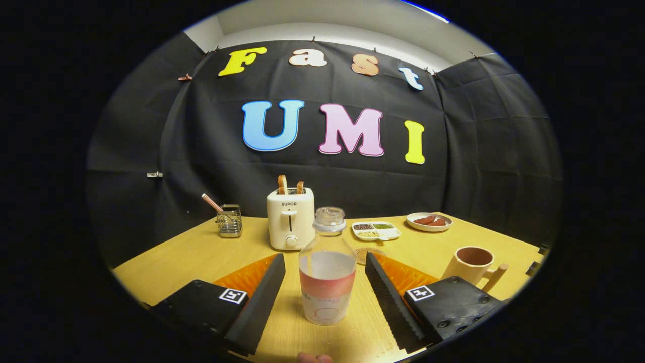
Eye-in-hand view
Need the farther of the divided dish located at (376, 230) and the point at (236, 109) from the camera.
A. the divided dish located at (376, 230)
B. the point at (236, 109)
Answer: B
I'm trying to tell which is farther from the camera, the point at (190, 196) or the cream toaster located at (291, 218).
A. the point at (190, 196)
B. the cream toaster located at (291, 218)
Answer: A
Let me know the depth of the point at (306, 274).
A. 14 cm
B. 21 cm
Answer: A
